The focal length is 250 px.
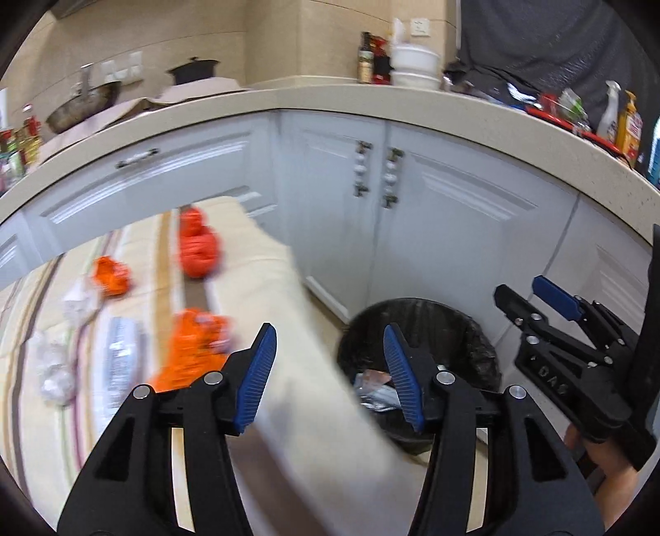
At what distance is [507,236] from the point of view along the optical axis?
1.034 feet

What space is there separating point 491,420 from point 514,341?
412 mm

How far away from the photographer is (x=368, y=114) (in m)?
0.395

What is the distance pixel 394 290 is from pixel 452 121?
0.392 metres

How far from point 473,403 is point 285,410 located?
116mm

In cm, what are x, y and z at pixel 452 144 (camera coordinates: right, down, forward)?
(18.6, -18.6, 32.5)

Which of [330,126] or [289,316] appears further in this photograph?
[330,126]

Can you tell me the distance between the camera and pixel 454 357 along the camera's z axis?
416 mm

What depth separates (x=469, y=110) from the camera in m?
0.253

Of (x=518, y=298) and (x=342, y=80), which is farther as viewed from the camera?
(x=342, y=80)

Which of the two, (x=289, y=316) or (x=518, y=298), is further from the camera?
(x=289, y=316)

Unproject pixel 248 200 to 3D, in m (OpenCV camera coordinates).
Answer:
(-0.255, -0.207, 0.745)

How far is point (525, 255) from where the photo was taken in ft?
0.981

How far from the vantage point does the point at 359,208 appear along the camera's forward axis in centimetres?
55.6

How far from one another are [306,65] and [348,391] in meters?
0.903

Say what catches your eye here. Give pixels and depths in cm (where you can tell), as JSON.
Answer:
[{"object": "striped tablecloth", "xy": [264, 264], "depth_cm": 25.1}, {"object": "white printed packet", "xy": [116, 354]}]

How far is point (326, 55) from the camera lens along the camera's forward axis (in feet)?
2.156

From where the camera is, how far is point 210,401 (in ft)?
0.208
